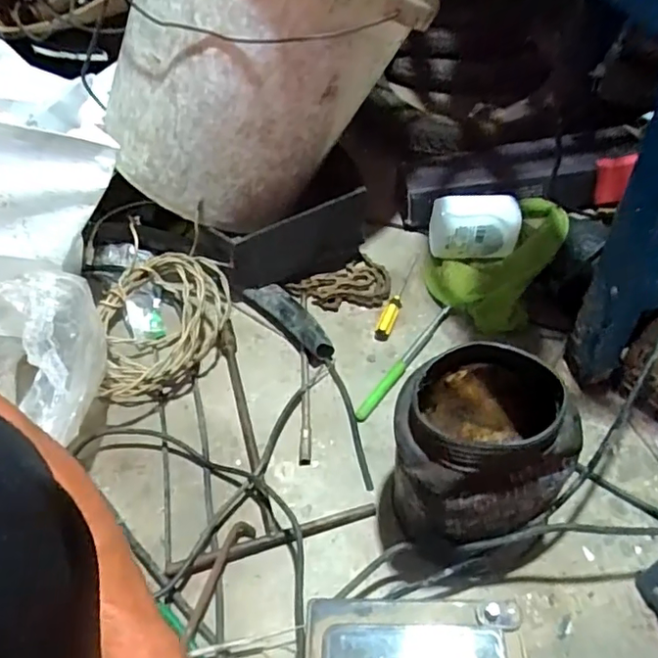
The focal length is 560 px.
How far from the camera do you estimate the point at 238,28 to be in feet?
1.775

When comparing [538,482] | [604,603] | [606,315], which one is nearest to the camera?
[538,482]

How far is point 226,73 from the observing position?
0.569 m

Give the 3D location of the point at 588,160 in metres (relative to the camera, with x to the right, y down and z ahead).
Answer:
(0.374, -0.243, 0.806)

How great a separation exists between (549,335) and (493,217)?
0.163 metres

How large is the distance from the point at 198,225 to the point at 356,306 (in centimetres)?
22.8

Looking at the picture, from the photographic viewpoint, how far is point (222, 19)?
1.809ft

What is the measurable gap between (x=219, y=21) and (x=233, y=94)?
0.221ft

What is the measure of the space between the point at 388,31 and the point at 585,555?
21.69 inches

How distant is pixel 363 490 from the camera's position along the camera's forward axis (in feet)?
1.864

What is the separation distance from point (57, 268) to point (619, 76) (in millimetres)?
785

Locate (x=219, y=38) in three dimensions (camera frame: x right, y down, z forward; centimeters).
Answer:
(-10.8, -28.7, 55.3)

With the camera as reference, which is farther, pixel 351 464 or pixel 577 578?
pixel 351 464

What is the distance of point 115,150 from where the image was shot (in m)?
0.625

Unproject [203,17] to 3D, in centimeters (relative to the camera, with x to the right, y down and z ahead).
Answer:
(-12.1, -30.0, 53.8)

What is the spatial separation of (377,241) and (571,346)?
12.43 inches

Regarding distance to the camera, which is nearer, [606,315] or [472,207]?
[606,315]

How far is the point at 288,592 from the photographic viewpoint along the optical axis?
19.75 inches

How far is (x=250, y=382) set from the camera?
67.4cm

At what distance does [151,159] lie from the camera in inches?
25.65

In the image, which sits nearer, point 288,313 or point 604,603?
point 604,603

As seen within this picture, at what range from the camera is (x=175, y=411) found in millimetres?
643

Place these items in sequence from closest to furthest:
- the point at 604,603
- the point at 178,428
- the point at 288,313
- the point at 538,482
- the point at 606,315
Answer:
the point at 538,482 → the point at 604,603 → the point at 606,315 → the point at 178,428 → the point at 288,313
